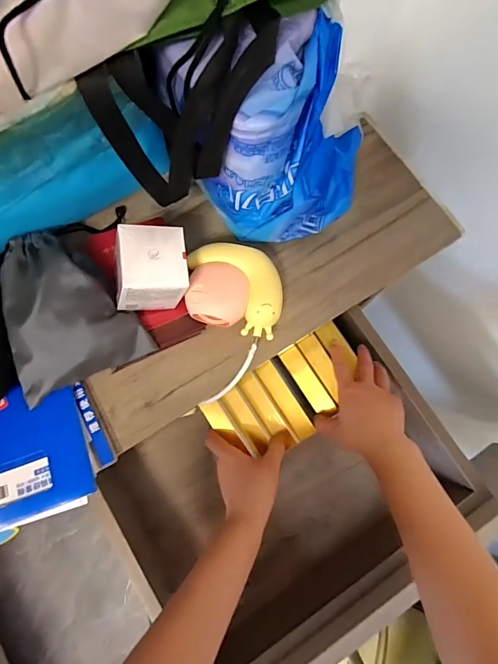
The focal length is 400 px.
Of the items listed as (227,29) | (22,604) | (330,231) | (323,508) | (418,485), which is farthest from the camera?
(22,604)

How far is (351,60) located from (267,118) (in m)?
0.169

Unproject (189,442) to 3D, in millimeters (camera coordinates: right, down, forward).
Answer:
(-90, 167, 604)

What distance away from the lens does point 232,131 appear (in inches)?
13.37

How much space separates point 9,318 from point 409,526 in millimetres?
432

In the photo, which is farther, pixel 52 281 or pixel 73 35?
pixel 52 281

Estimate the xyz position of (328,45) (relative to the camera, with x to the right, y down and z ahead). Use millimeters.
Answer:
(73, -262, 360)

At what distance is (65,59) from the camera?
29.8 cm

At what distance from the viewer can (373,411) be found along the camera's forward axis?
0.426 m

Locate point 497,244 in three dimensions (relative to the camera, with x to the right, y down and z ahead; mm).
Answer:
(310, -109, 494)

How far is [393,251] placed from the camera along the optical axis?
484 mm

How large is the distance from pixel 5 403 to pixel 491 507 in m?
0.570

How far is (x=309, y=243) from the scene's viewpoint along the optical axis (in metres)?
0.506

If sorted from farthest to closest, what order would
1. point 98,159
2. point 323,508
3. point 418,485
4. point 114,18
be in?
point 323,508 > point 98,159 > point 418,485 > point 114,18

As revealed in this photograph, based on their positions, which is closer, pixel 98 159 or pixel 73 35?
pixel 73 35

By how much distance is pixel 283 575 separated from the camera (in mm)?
555

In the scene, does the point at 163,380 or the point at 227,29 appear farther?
the point at 163,380

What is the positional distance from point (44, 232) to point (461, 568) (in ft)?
1.689

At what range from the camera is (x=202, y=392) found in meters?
0.463

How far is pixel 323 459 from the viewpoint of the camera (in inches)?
23.73

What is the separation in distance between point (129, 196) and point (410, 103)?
1.199 ft

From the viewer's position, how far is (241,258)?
0.455 metres

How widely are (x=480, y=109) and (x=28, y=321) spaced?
53.7 cm
